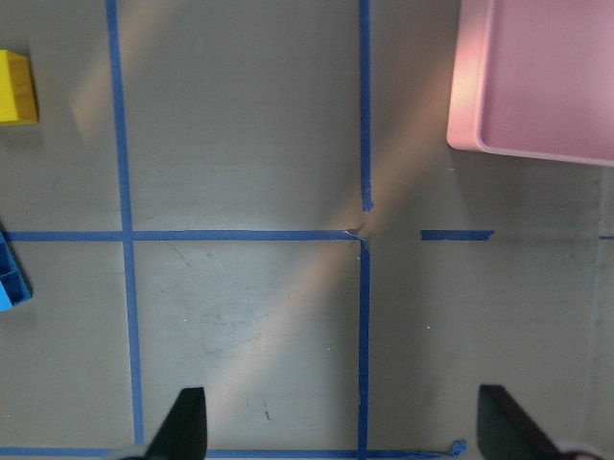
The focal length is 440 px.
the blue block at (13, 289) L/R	left
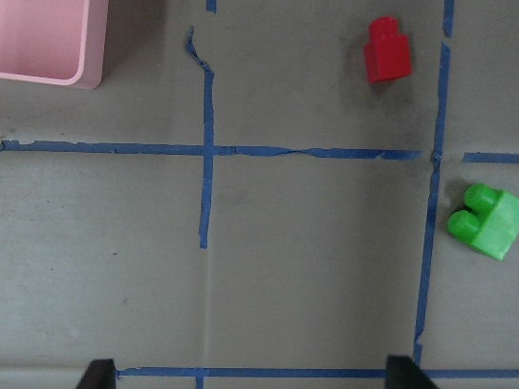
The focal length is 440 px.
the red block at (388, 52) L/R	right
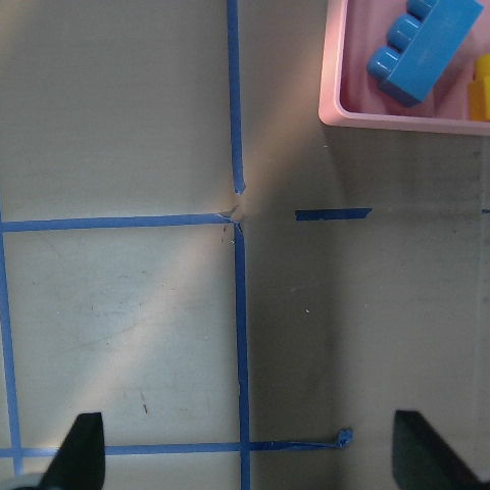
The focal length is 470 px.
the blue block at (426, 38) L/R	right
